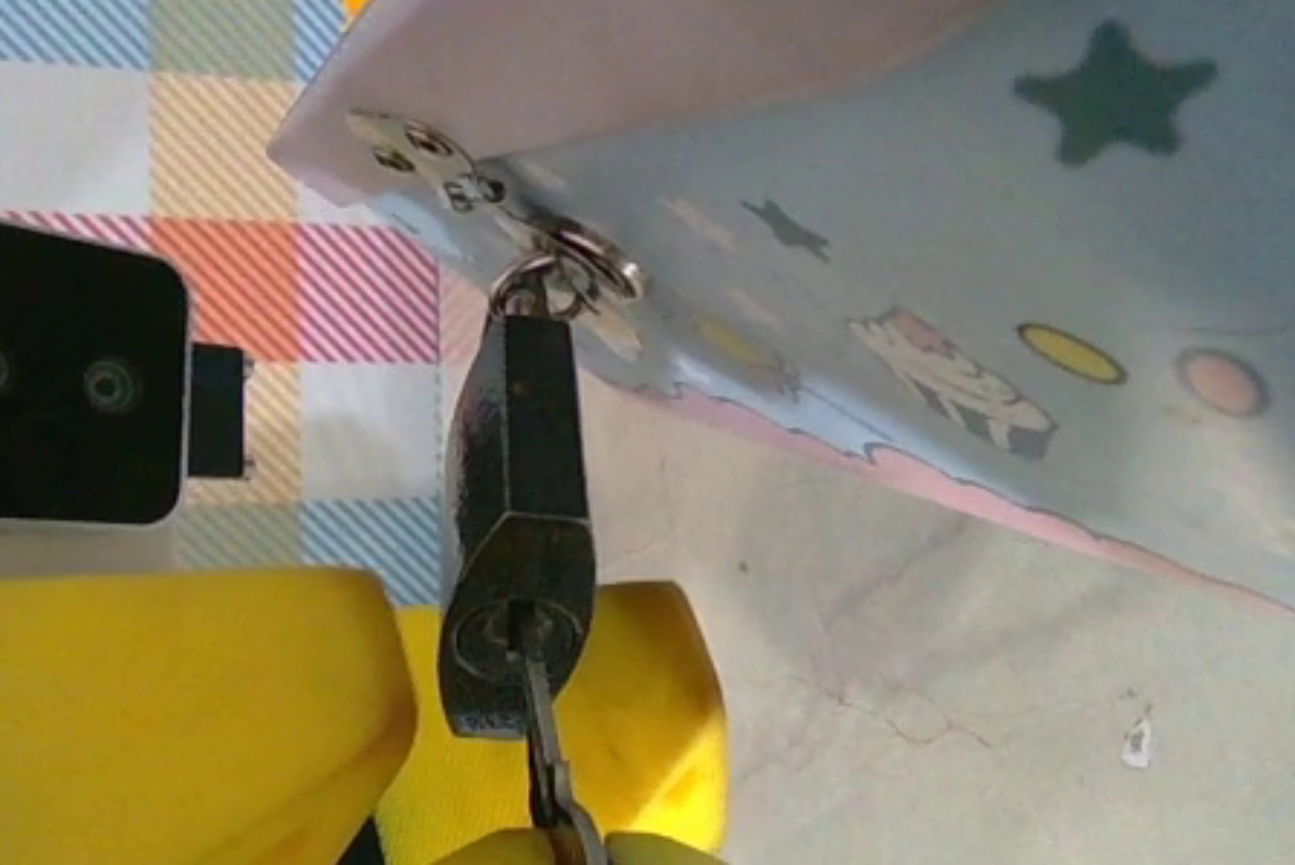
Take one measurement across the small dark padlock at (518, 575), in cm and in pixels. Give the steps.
Actual size ≈ 4.0 cm
Endpoints: (514, 737), (526, 318)
Size in pixels = √((526 - 514)² + (737 - 318)²) = 419 px
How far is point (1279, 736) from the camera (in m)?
0.160
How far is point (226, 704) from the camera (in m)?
0.080
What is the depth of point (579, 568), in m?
0.100
